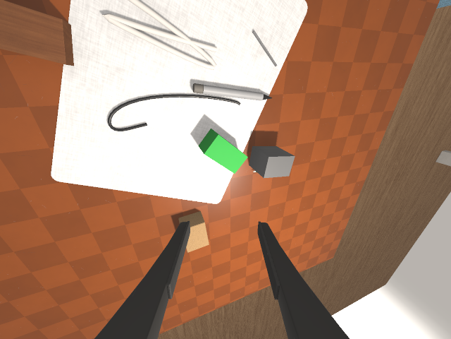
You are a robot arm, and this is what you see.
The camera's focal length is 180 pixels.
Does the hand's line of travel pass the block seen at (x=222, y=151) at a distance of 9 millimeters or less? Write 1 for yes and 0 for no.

0

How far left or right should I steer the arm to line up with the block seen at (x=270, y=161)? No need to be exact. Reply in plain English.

84 millimeters right, approximately.

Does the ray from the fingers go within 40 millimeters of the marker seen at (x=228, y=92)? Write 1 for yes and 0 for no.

0

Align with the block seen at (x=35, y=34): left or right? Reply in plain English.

My answer: left.

